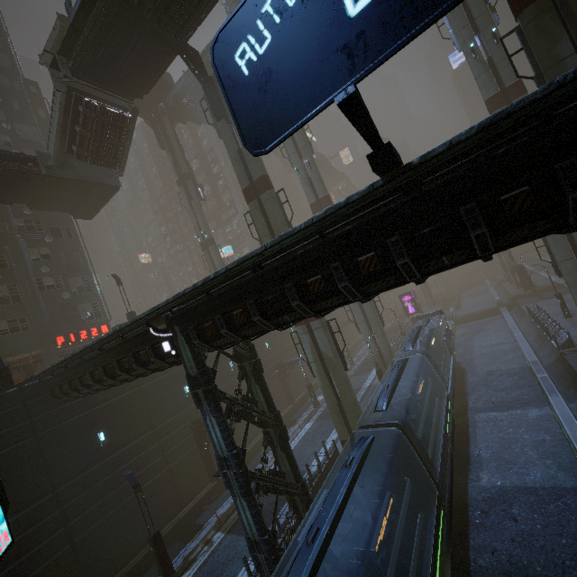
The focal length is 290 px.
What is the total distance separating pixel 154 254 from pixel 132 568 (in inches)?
2641

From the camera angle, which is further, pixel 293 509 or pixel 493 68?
pixel 493 68

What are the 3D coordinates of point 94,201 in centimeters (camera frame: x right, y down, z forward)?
(-1731, -775, 2570)

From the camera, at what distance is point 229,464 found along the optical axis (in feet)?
32.9

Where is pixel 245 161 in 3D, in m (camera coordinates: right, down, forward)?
(-2.89, -8.53, 19.44)

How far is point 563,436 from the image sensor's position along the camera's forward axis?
15242 mm

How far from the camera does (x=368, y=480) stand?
1071 centimetres

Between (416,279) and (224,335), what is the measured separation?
239 inches

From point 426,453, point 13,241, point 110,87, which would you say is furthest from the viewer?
point 13,241

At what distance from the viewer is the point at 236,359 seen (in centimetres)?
1251

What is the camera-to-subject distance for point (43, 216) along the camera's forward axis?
1126 inches

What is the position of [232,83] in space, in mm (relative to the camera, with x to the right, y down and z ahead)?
(-861, -3135, 4410)

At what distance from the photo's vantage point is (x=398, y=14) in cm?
319

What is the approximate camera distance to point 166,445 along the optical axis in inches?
822

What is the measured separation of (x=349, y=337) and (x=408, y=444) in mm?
41716

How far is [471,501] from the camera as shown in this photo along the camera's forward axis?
13.6m

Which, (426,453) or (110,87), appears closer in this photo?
(426,453)

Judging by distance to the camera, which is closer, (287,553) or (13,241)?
(287,553)

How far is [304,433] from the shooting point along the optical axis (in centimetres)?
2469

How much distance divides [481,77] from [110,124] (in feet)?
87.9

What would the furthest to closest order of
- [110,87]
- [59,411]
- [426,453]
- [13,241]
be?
1. [13,241]
2. [110,87]
3. [59,411]
4. [426,453]

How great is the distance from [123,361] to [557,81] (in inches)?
563

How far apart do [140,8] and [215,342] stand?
64.5 feet
